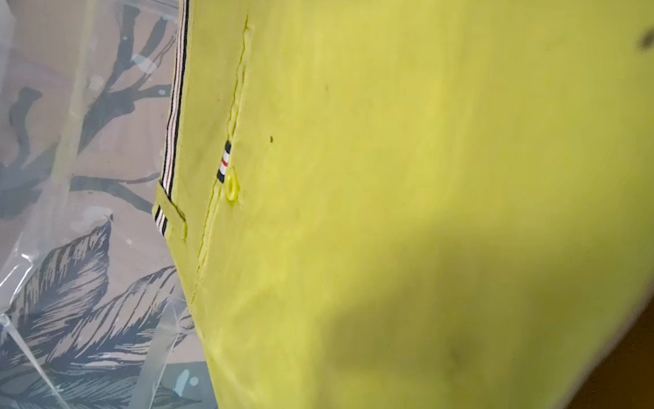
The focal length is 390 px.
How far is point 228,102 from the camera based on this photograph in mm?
209

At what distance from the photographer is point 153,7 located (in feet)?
1.844

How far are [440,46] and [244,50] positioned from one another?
0.479 ft

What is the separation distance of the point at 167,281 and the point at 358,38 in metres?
0.494

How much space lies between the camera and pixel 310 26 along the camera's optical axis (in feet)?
0.388

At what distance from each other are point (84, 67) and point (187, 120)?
1.194 feet

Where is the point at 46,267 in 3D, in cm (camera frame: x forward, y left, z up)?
(46.6, 32.8, -6.9)

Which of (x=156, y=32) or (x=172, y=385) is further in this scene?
(x=156, y=32)

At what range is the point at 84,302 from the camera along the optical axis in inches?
18.72

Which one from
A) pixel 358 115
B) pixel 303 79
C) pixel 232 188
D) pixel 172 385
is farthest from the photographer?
pixel 172 385

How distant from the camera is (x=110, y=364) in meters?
0.474

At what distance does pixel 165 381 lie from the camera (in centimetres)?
49.4

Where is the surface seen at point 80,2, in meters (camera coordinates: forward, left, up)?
(0.527, 0.320, 0.246)

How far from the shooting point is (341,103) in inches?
3.90

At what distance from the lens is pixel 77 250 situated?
48.2 centimetres

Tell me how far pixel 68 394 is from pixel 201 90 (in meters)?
0.409

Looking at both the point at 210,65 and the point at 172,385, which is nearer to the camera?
the point at 210,65

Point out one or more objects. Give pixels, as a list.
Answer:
- yellow trousers [388, 175]
